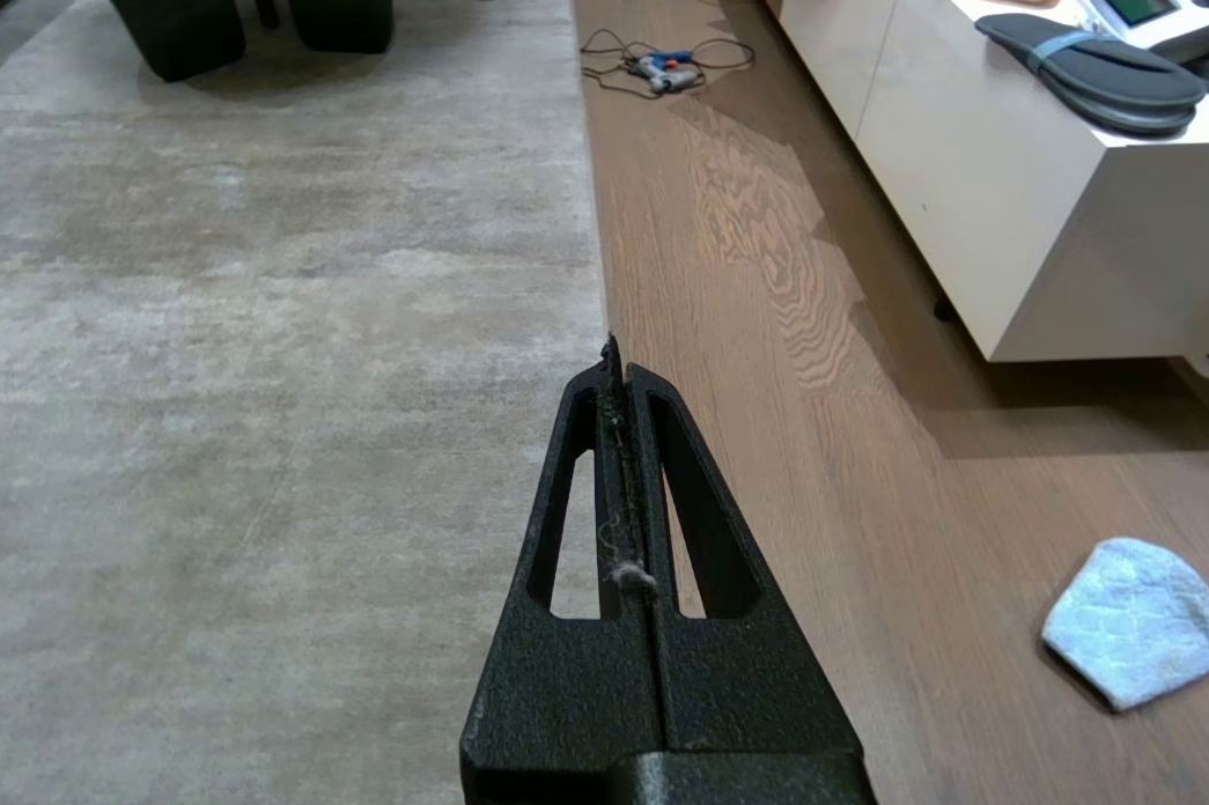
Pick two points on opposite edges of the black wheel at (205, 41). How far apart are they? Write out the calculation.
Real size ≈ 23.5 cm
Endpoints: (134, 41), (244, 41)
Size in pixels = 244 - 134 = 110 px
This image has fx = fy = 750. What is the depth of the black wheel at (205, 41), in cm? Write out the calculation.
Distance = focal length × real size / size in pixels = 750 × 23.5 / 110 = 160.2 cm
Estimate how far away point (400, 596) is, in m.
0.84
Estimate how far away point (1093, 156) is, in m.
0.74
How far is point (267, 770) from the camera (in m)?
0.72
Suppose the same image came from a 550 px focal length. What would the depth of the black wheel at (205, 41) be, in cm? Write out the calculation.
Distance = focal length × real size / size in pixels = 550 × 23.5 / 110 = 117.5 cm
